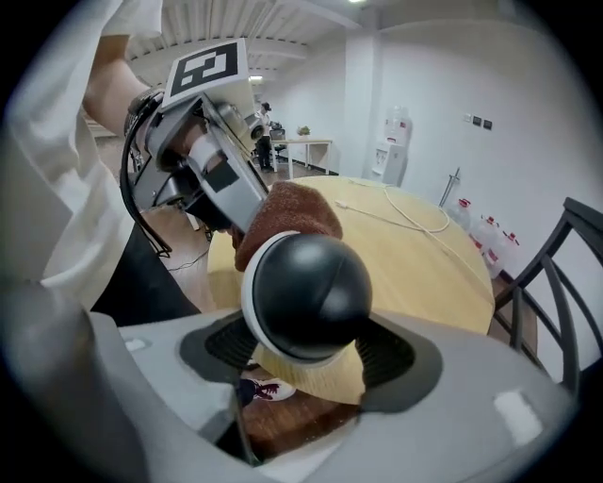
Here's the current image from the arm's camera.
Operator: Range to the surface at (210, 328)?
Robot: Approximately 6.2 cm.
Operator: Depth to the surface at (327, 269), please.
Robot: 7.7 cm, roughly.
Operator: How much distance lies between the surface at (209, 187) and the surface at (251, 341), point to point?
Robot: Straight line: 11.6 cm.
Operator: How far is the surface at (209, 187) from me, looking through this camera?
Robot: It's about 7.9 cm away.
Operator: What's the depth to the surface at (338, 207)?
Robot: The surface at (338, 207) sits about 30.8 cm away.
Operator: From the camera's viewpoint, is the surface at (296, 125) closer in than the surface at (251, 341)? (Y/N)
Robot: N
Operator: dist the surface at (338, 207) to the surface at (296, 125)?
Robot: ~352.4 cm
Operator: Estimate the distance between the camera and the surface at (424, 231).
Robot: About 23.9 cm.
